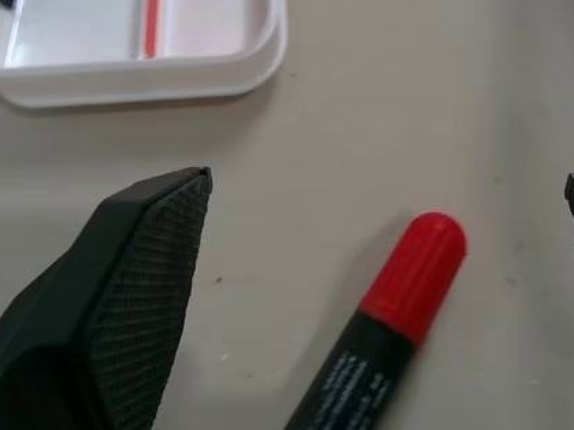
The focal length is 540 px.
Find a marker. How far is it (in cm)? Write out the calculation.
Pixel: (395, 319)
Edges: (339, 338), (400, 374)
Size in the image = √((400 - 339)² + (374 - 338)²) = 71 px
True size ≈ 1.6 cm
Distance = focal length · true size / size in the image = 540 · 1.6 / 71 = 12.2 cm
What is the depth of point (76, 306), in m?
0.06
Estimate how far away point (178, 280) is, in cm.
8.4
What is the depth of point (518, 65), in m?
0.17
